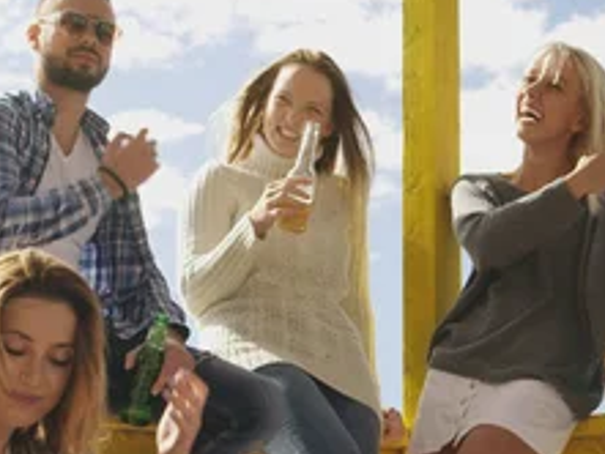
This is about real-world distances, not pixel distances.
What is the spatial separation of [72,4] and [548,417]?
4.34 ft

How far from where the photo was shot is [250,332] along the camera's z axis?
4.25m

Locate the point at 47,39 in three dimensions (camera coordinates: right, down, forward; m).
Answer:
(-0.53, -0.39, 4.24)

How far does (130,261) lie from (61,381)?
3.83ft

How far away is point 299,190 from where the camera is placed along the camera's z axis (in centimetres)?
414

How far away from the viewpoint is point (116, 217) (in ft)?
14.0

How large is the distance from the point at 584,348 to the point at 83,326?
1489mm

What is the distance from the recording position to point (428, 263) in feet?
16.0

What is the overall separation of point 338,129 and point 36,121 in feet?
2.44

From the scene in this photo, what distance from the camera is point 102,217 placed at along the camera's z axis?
4191 mm

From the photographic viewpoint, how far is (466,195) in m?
4.48

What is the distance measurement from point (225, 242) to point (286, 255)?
14 cm

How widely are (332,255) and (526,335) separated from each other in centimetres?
48

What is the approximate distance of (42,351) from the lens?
3.06 meters

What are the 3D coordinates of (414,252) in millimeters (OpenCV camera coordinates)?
(276, 64, 4908)

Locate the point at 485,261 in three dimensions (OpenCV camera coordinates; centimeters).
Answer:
(40, 7, 432)

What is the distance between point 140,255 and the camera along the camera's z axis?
427 centimetres

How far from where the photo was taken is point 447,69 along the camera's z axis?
5.07 m
